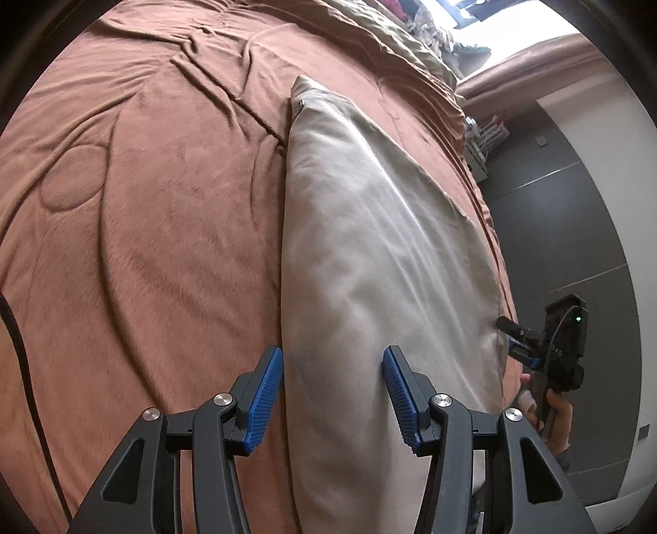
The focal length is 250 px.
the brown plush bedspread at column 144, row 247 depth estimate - 100mm.
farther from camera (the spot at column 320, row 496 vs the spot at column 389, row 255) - The spot at column 389, row 255.
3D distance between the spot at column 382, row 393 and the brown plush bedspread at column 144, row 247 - 133mm.
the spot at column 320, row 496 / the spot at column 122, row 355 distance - 111mm.
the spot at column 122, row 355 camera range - 80mm.
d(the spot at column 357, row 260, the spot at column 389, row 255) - 24mm.
